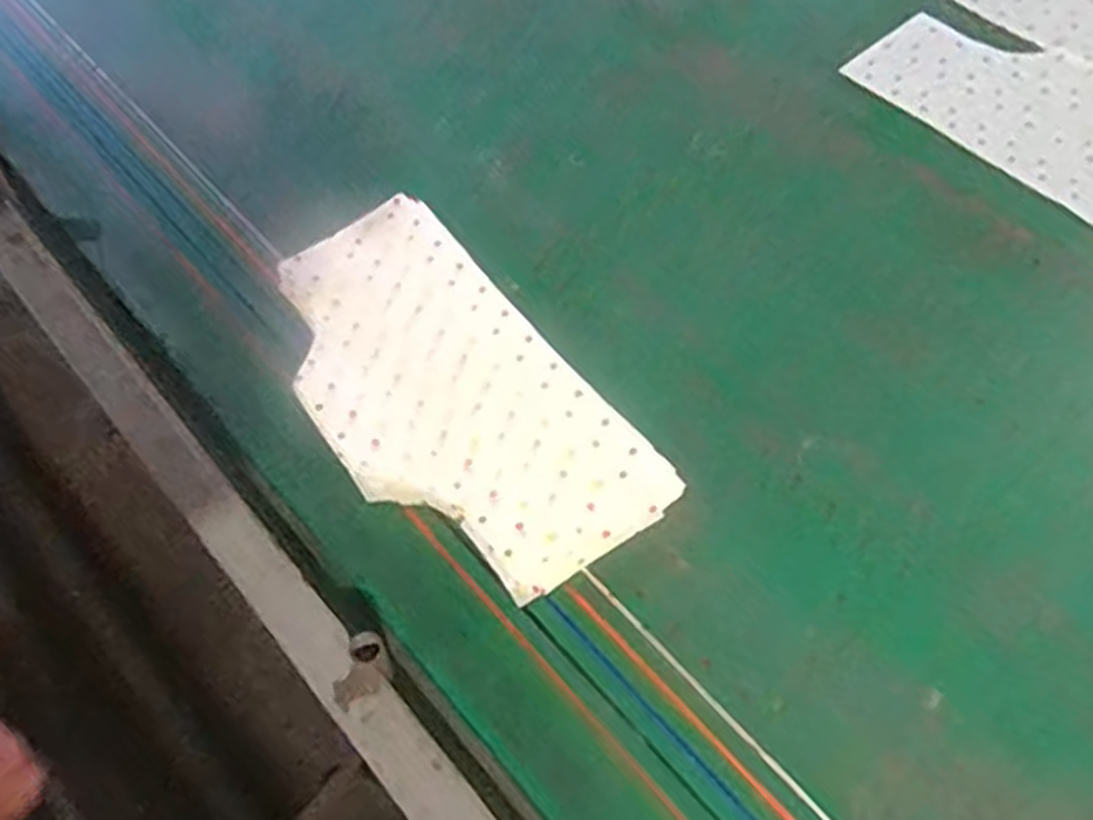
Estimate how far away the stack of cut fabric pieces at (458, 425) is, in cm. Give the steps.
Edge pixels: (299, 251), (595, 563)
Actual span ≈ 31.4 cm
Span in pixels = √((595 − 299)² + (563 − 251)²) = 430 px
Focal length ≈ 940 px
Depth = focal length × actual span ÷ span in pixels = 940 × 31.4 ÷ 430 = 68.6 cm
